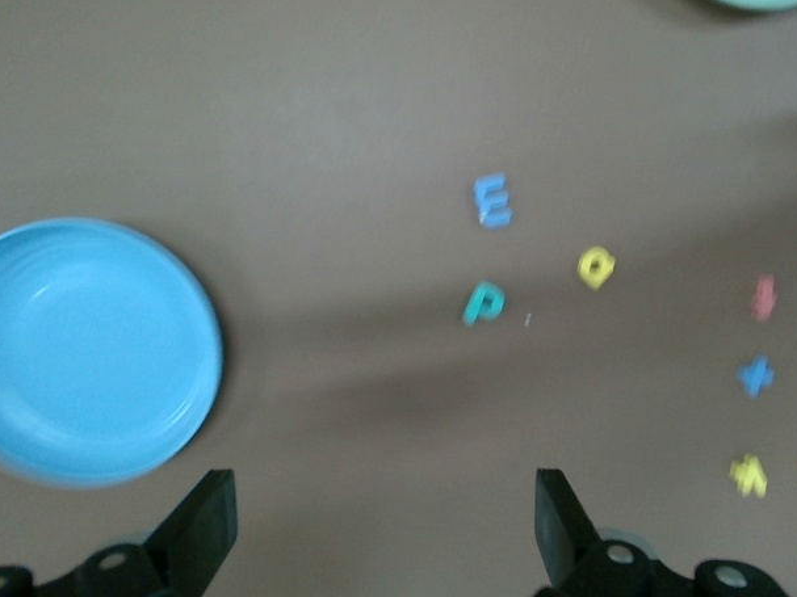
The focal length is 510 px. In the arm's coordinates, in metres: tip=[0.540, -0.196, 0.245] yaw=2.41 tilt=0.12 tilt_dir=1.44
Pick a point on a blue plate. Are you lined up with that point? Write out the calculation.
Blue plate: pixel (109, 347)
Spot straight below the gripper: (384, 308)
Gap right in the image ~ -0.213 m
Gap up in the image ~ -0.020 m
Image right, in the arm's axes = (cos(yaw), sin(yaw)) = (cos(2.41), sin(2.41)) = (-0.744, 0.668)
Image up, in the arm's axes = (-sin(yaw), cos(yaw)) = (-0.668, -0.744)
Move = gap right * image right + gap up * image up = -0.213 * (-0.744, 0.668) + (-0.020) * (-0.668, -0.744) = (0.172, -0.127) m
Target = tip + move = (0.540, -0.196) + (0.172, -0.127) = (0.712, -0.323) m
Length of the move = sqrt(0.172**2 + (-0.127)**2) = 0.214 m
Lined up (within 0.02 m)? 0.214 >= 0.02, so no
